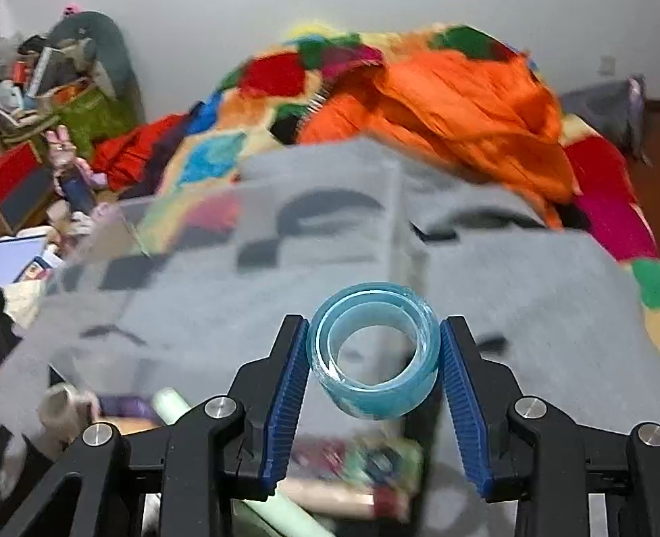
In the comparison between the grey blanket at (x=521, y=291) and pixel (x=138, y=222), the closer to the camera is the grey blanket at (x=521, y=291).
Looking at pixel (x=171, y=314) and pixel (x=654, y=138), the camera sits closer to pixel (x=171, y=314).
Seen from the camera, pixel (x=505, y=200) lies at a depth of 40.8 cm.
The distance from the grey blanket at (x=521, y=291) to pixel (x=505, y=200) is 18.9 cm.
